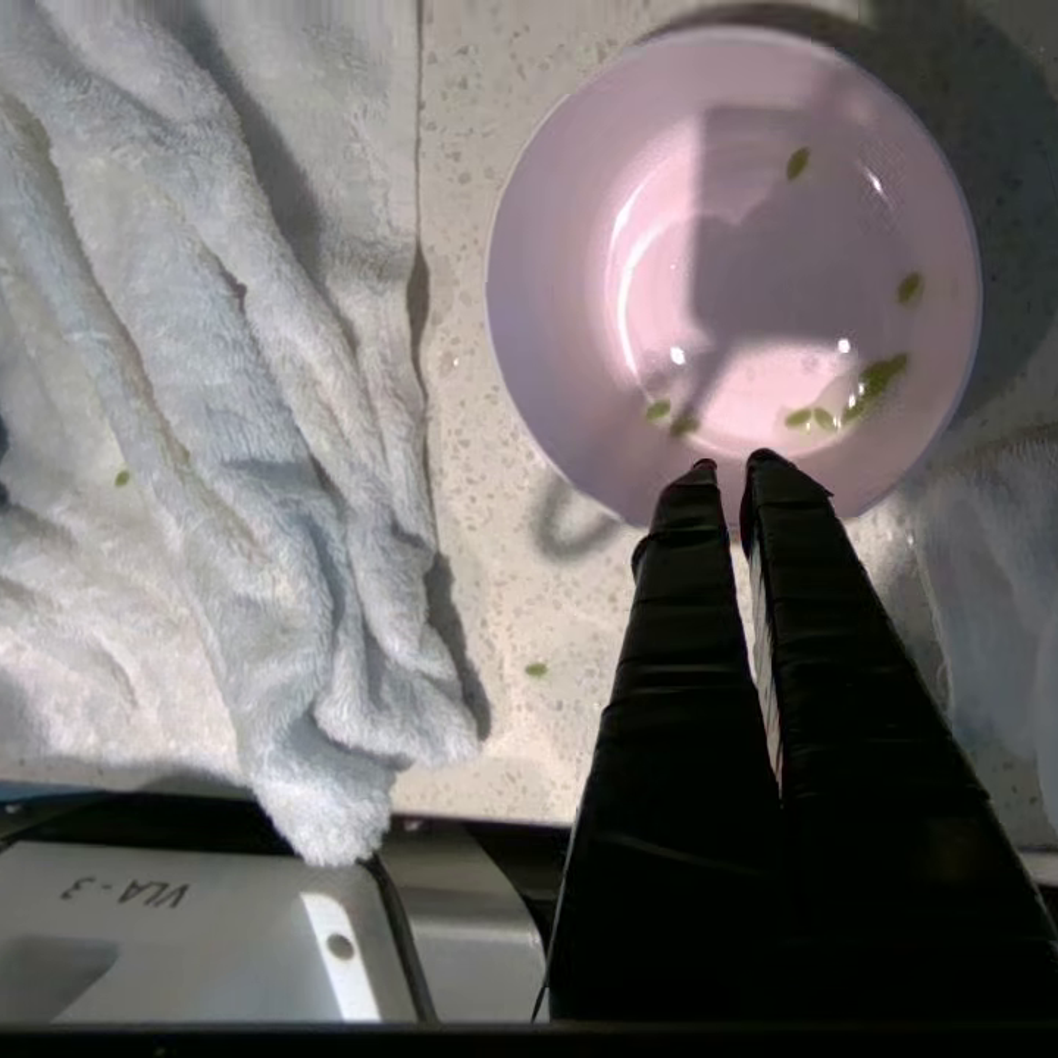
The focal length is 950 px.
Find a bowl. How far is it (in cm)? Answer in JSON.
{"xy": [729, 250], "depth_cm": 26.0}
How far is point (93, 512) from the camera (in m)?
0.34
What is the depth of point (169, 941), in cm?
35.5
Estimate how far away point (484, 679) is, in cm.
33.5
